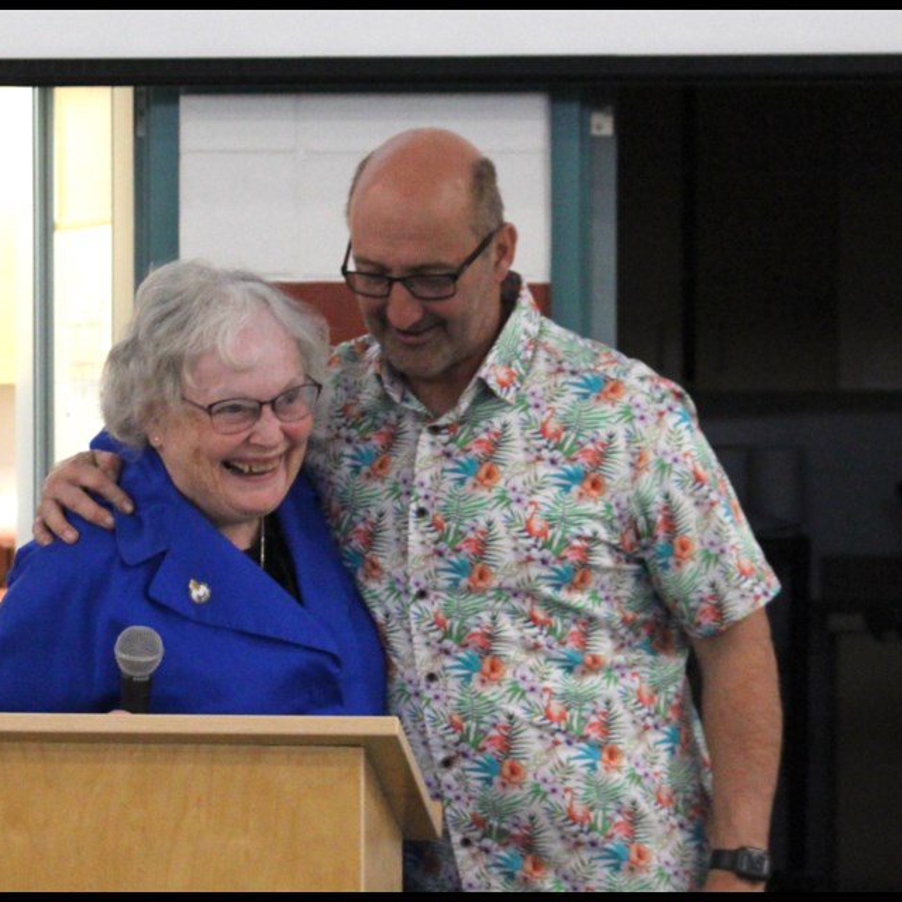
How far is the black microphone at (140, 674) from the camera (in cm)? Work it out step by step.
Edges: (138, 625), (138, 713)
Actual size across the line of sight ≈ 7.2 cm
Apparent size = 713 - 625 = 88 px
Focal length ≈ 3480 px
Depth = focal length * actual size / apparent size = 3480 * 7.2 / 88 = 284.7 cm
